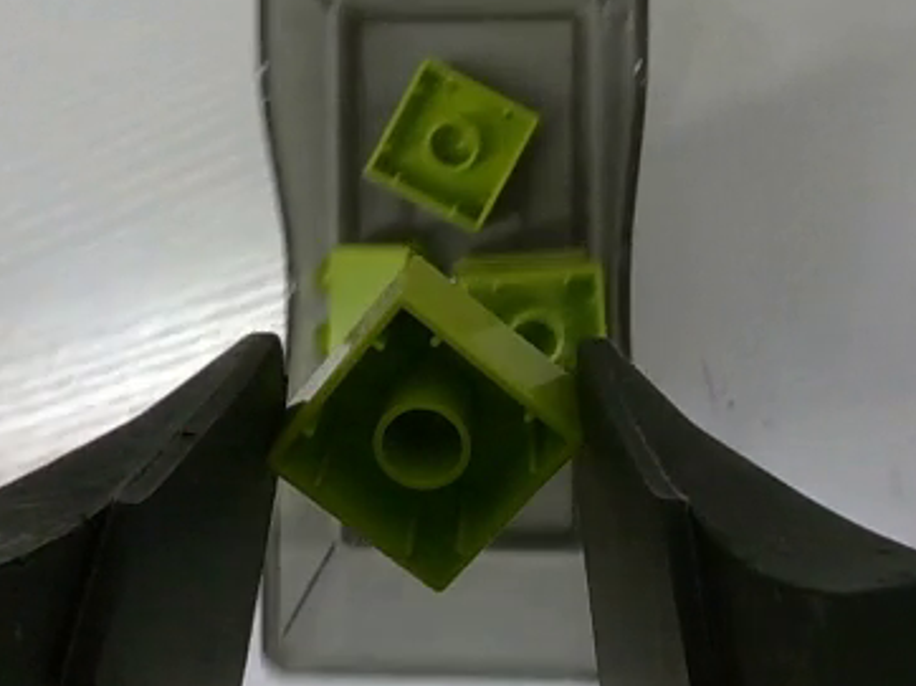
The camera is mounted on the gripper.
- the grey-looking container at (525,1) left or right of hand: Right.
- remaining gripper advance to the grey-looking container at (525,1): 14 centimetres.
